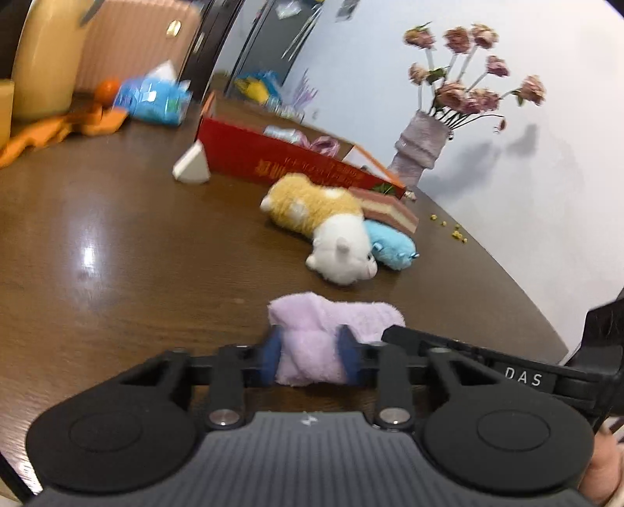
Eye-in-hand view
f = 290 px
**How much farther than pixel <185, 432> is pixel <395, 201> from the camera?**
11.4 inches.

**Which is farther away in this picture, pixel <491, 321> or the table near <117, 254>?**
Pixel <491, 321>.

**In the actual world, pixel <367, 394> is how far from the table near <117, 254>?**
8.0 inches.

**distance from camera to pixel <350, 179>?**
15.9 inches.

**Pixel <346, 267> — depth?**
9.9 inches.

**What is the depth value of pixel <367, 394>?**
7.1 inches.

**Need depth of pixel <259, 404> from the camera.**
5.7 inches.

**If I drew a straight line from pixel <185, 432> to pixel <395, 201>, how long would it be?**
13.2 inches.

